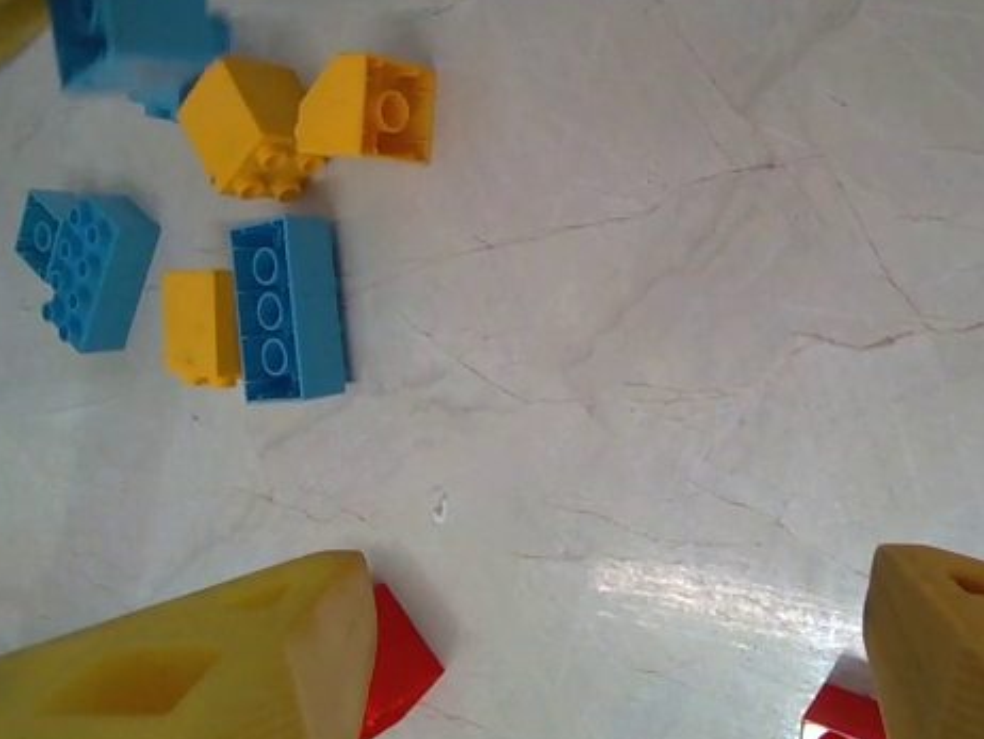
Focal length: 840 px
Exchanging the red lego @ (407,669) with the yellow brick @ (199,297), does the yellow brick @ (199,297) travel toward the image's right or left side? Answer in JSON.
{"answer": "right"}
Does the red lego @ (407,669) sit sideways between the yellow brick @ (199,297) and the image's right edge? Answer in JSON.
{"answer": "yes"}
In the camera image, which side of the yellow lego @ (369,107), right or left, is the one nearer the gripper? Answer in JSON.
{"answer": "right"}
